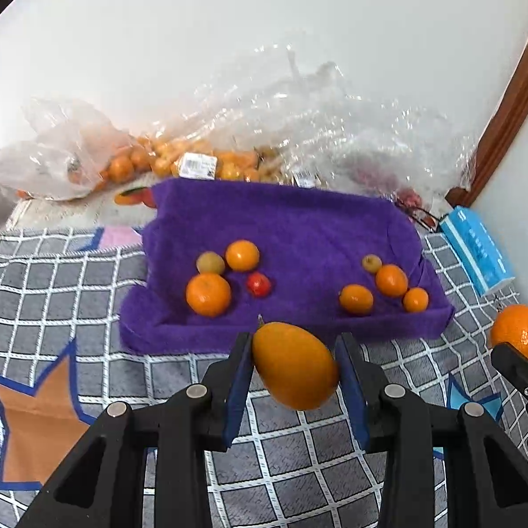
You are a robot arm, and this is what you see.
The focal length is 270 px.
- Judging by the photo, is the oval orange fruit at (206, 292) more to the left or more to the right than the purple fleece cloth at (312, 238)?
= left
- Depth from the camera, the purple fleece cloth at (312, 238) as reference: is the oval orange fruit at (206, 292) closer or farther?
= closer
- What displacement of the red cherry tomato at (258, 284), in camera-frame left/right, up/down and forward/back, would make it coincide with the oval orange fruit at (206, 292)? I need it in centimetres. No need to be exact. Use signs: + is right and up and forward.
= [-4, -1, -3]
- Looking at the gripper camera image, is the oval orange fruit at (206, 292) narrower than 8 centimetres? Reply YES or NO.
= YES
